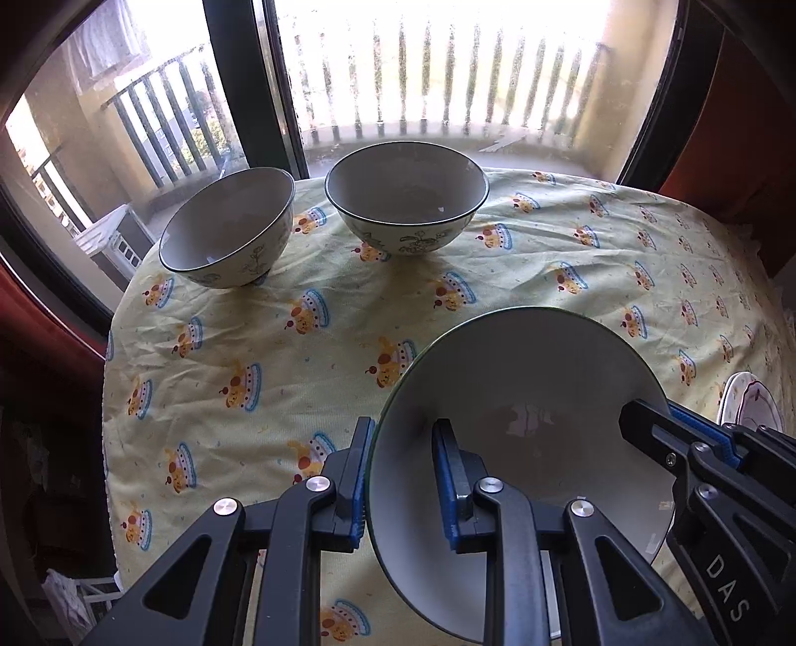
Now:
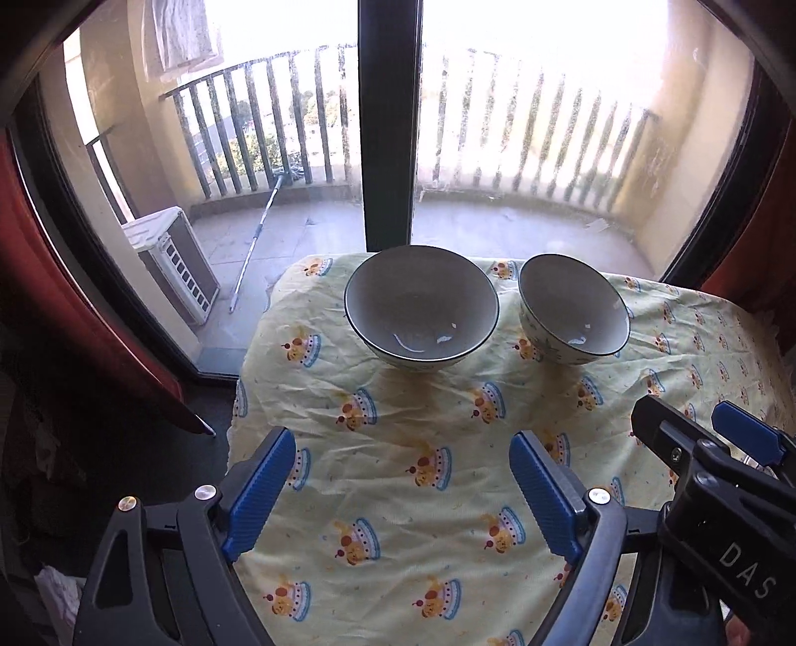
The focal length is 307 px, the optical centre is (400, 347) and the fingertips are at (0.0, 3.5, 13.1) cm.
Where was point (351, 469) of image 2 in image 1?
[179, 395]
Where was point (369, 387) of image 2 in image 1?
[201, 315]
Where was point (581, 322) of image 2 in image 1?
[434, 206]
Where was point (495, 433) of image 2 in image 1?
[313, 344]
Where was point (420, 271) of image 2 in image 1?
[238, 197]
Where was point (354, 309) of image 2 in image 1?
[168, 245]
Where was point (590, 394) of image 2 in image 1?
[455, 292]
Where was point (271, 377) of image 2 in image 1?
[132, 322]
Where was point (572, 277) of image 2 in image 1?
[424, 164]
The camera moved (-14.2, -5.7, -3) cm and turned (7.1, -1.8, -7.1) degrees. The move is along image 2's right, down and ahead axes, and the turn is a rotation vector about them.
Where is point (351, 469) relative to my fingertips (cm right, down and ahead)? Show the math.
In image 1: (179, 395)
Lens distortion: too large to triangulate
Depth ≈ 23.2 cm
Right of the camera ≈ -4.0 cm
Down from the camera ≈ 9.9 cm
From the fingertips = (right, down, depth) - fingertips = (-4.0, 9.9, 23.2) - (0.0, 3.5, 13.1) = (-4.0, 6.4, 10.1) cm
Would the fingertips close on that exact spot? no
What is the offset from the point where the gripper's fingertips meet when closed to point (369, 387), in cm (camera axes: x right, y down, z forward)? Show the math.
In image 1: (201, 315)
Lens distortion: too large to triangulate
Depth ≈ 27.3 cm
Right of the camera = (x - centre x) * depth / focal length = (369 - 400) * 27.3 / 307 = -2.8 cm
Down from the camera = (y - centre y) * depth / focal length = (387 - 347) * 27.3 / 307 = 3.6 cm
From the fingertips = (right, down, depth) - fingertips = (-2.8, 3.6, 27.3) - (0.0, 3.5, 13.1) = (-2.8, 0.1, 14.2) cm
Would the fingertips close on that exact spot? no
